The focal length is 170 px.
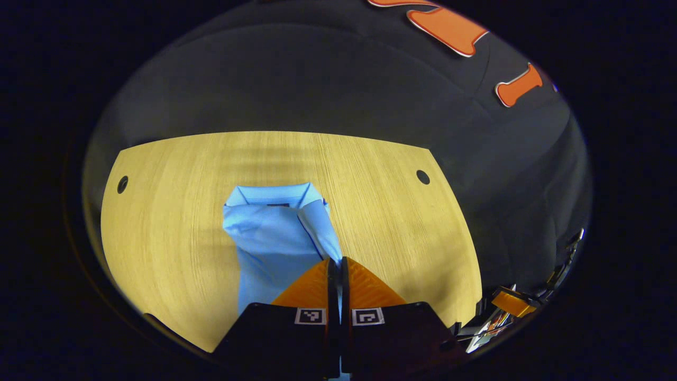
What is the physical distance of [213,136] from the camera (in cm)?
33.4

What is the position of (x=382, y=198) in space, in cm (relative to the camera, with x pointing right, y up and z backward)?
(9.5, -1.0, -35.7)

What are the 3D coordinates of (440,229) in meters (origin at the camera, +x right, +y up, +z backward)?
(0.239, -0.094, -0.339)

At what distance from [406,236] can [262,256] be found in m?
0.267

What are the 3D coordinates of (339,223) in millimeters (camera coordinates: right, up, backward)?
(2, -58, -301)

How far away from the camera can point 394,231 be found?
1.035ft

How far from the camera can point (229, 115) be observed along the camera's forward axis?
0.257 m

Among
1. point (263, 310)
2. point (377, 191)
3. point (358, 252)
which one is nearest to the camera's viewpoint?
point (263, 310)

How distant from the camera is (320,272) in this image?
0.117 meters

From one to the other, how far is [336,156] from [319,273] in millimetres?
329

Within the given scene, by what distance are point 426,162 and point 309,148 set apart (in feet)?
1.192

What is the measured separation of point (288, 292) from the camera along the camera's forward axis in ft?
0.285

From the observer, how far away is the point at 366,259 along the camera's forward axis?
271 millimetres

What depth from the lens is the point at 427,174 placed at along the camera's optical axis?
0.444 metres

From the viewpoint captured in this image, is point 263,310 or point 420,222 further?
point 420,222

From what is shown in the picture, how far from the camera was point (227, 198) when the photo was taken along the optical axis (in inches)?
10.81

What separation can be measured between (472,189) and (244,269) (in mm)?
685

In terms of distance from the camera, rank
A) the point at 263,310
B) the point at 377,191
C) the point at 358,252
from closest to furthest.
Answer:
the point at 263,310, the point at 358,252, the point at 377,191

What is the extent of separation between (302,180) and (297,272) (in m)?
0.205

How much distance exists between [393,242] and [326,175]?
0.208 meters

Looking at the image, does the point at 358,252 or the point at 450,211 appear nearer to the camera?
the point at 358,252

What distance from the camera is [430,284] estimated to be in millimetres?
257
